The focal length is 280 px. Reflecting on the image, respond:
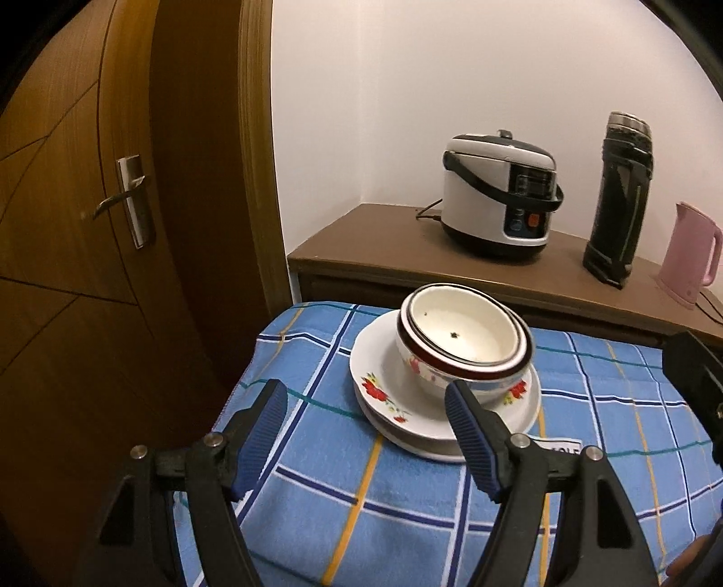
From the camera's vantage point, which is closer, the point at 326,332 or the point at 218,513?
the point at 218,513

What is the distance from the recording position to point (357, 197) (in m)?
0.712

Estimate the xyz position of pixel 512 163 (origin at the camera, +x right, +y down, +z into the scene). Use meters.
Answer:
(0.217, -0.216, 0.323)

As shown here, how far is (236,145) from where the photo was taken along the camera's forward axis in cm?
27.3

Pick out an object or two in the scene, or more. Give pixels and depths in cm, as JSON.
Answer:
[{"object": "blue checked cloth", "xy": [316, 497], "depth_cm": 17.9}]

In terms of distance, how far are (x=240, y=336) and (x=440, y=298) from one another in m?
0.363

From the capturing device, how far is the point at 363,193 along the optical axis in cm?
74.2

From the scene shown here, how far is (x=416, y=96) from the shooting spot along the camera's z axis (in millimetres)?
551

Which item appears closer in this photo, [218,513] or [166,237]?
[218,513]

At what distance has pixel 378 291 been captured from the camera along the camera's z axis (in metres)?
0.431

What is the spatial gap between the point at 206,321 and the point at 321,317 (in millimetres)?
272

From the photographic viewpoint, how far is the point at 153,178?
0.326 meters

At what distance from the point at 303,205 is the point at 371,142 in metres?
0.359

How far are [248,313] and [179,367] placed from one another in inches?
8.51

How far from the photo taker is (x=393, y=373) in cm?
26.7

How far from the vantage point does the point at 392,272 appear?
0.404 m

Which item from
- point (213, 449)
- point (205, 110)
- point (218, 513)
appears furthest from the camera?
point (205, 110)

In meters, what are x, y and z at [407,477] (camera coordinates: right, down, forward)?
(0.035, 0.135, 0.194)
